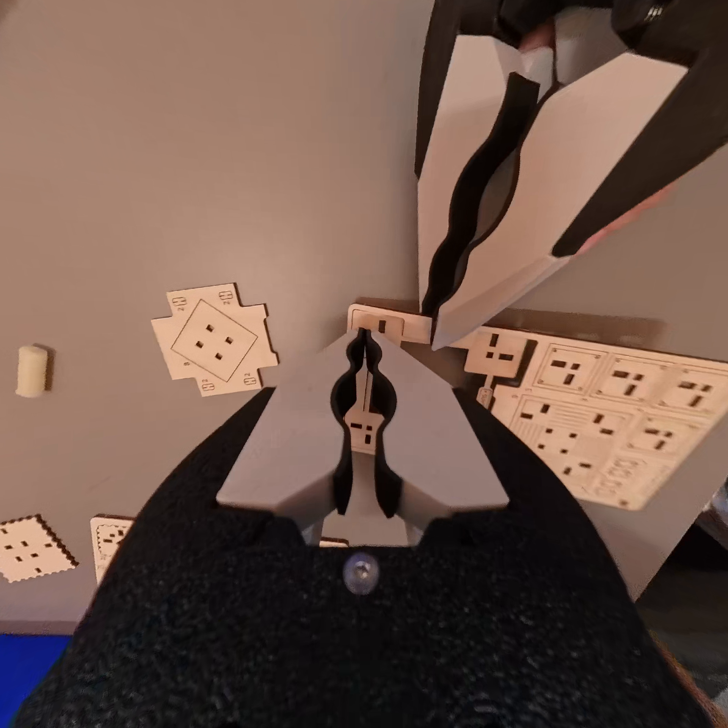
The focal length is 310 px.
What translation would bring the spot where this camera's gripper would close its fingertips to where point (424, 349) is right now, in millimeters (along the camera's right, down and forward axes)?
(34, 6, 17)

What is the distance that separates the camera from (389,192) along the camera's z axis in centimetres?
14.3

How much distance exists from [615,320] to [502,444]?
146 millimetres

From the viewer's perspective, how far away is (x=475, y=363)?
0.159m

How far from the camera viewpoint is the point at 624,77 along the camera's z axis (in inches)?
2.67

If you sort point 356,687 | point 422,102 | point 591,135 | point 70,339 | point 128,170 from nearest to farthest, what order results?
1. point 356,687
2. point 591,135
3. point 422,102
4. point 128,170
5. point 70,339

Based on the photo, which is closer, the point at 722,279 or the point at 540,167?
the point at 540,167

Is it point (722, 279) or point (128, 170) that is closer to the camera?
point (128, 170)

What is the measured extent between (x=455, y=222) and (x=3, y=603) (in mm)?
381

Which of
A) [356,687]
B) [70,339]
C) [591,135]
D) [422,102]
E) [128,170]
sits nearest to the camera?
[356,687]

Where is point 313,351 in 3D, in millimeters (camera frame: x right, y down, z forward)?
(-27, -7, 167)

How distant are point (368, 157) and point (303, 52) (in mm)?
45

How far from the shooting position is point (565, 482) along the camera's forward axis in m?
0.183

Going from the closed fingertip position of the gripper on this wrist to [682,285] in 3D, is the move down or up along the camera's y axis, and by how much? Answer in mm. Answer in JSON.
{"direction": "up", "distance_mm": 28}

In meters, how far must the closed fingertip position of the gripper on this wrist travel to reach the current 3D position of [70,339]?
0.151

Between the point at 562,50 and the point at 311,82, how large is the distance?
0.091 meters

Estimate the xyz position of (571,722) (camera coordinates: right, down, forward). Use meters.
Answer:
(0.025, 0.043, 0.037)

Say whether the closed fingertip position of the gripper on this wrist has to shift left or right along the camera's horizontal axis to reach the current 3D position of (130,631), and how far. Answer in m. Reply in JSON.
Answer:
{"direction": "left", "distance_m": 0.034}

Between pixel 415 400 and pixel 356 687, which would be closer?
pixel 356 687

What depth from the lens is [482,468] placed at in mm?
72

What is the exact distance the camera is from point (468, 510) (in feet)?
0.208

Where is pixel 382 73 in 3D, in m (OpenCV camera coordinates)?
(0.008, -0.121, 0.127)

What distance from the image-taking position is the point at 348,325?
15.6 cm

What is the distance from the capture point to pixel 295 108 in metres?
0.130

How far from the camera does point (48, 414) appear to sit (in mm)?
170

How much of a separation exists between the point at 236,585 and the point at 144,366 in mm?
155

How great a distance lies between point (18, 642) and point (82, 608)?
5.3cm
